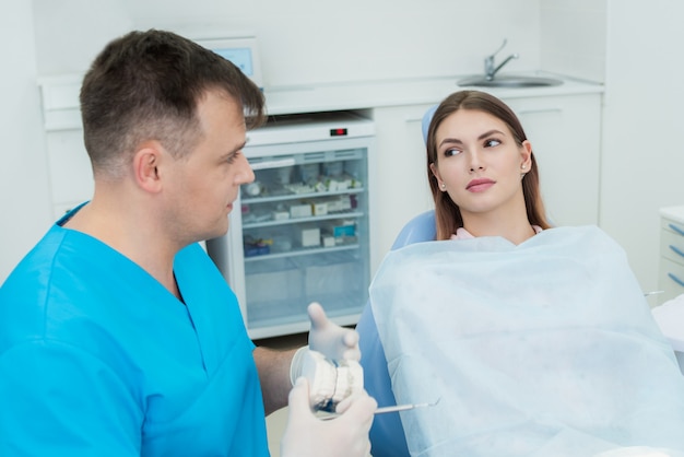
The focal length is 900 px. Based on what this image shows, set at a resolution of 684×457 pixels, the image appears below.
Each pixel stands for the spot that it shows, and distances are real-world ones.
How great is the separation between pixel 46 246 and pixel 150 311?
7.2 inches

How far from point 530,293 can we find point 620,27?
2.10m

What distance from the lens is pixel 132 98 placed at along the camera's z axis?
1293 millimetres

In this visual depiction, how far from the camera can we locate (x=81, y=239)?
52.9 inches

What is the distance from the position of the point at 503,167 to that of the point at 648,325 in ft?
1.58

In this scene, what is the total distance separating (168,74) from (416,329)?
77 centimetres

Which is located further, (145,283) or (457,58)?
(457,58)

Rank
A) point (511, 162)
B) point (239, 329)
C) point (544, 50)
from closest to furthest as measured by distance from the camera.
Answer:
point (239, 329) → point (511, 162) → point (544, 50)

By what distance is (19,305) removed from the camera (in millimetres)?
1230

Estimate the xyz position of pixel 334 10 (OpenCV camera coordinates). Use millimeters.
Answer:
(-31, -959, 3941)

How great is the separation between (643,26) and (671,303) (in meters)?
1.81

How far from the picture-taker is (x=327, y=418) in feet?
4.44

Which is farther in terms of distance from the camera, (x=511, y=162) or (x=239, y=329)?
(x=511, y=162)

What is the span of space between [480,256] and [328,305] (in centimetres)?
186

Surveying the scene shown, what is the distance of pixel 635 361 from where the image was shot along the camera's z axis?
5.83 feet

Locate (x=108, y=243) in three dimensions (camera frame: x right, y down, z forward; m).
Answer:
(-0.36, 0.02, 1.37)

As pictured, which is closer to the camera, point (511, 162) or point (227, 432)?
point (227, 432)

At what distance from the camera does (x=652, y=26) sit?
3.46 meters

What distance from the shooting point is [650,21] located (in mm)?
3469

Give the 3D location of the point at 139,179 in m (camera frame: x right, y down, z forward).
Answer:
(-0.30, -0.07, 1.32)

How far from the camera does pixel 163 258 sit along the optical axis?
144cm

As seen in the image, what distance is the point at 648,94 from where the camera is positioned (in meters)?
3.54

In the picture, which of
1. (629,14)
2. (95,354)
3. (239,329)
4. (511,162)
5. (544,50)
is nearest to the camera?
(95,354)
